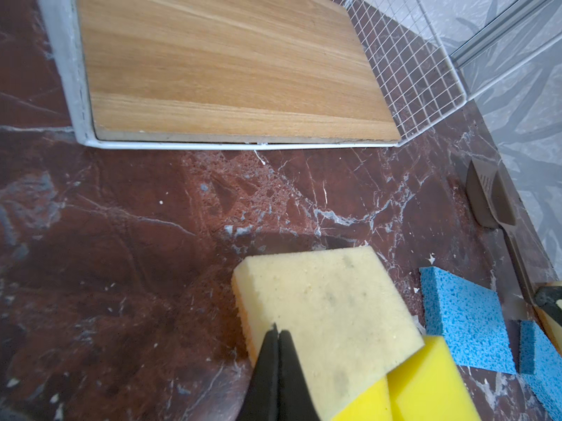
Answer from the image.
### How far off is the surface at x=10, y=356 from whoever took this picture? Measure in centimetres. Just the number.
9.2

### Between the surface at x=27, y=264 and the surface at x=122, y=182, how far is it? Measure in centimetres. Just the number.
5.1

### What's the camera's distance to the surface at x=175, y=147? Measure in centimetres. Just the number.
14.6

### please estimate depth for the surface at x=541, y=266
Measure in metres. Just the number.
0.429

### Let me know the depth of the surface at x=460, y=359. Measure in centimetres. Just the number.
20.7

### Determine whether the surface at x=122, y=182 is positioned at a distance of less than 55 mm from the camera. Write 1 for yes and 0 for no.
0

